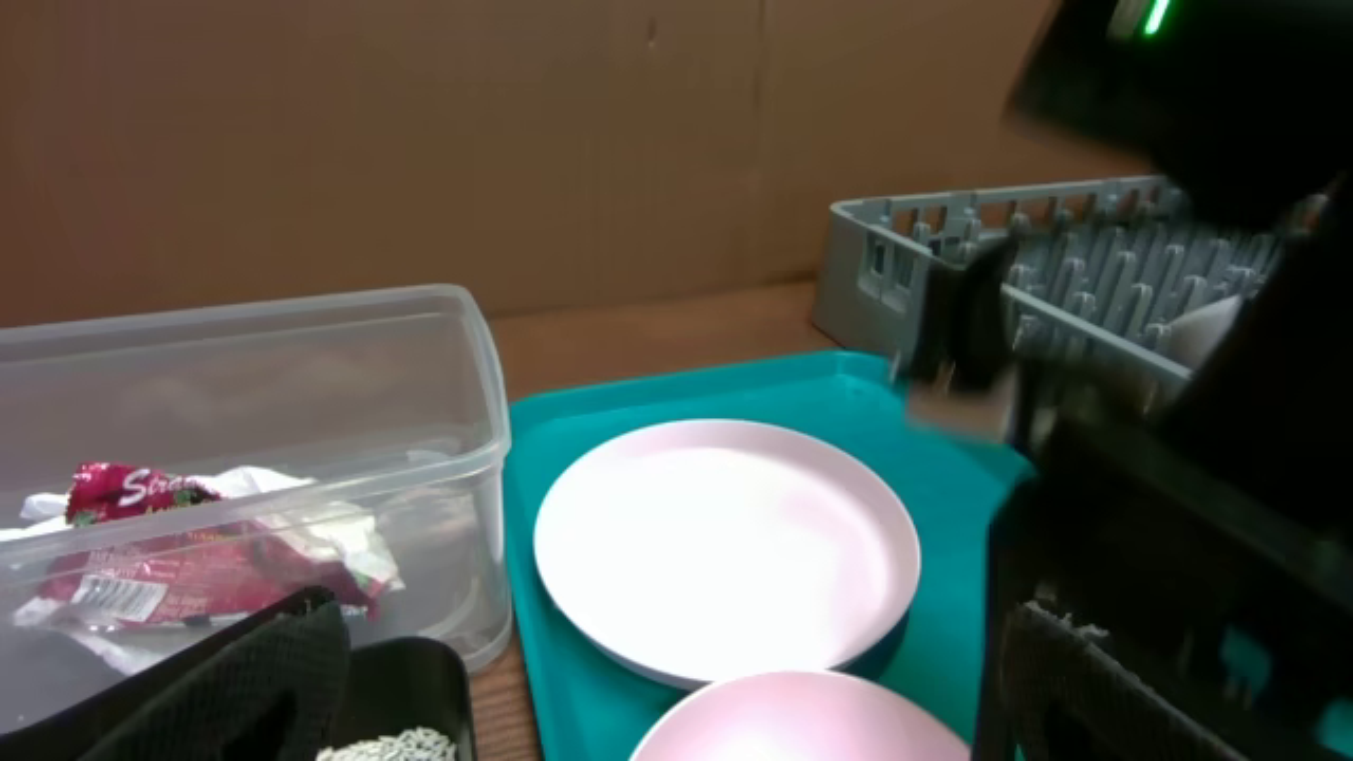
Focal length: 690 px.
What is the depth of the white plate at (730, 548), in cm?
34.1
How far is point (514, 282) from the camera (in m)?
0.599
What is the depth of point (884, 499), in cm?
36.5
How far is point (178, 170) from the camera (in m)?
0.480
